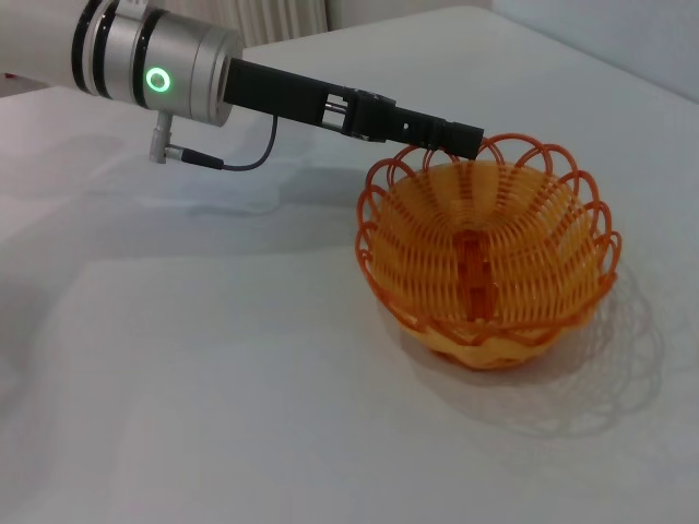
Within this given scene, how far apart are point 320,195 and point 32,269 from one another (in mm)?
176

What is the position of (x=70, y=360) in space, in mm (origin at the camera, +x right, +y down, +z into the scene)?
(-138, 47, 321)

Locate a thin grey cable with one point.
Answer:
(237, 168)

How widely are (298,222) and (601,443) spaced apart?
219 mm

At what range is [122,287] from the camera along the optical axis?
36.5 centimetres

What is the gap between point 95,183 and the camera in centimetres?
46.8

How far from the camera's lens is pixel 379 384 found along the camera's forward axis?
0.955 feet

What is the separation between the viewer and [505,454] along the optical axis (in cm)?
25.6

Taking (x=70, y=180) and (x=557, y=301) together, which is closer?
(x=557, y=301)

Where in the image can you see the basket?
[493, 255]

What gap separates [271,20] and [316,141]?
129.4 cm

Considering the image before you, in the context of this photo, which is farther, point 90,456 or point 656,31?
point 656,31

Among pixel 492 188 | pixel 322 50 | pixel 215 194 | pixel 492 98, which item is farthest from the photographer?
pixel 322 50

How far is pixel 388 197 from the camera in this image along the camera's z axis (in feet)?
1.149

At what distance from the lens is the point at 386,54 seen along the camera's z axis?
643mm

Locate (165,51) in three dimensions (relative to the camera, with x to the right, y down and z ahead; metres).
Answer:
(-0.088, -0.097, 0.305)

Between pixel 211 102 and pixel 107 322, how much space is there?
4.93 inches

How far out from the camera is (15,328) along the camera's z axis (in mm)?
344

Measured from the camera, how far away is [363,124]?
0.323 meters
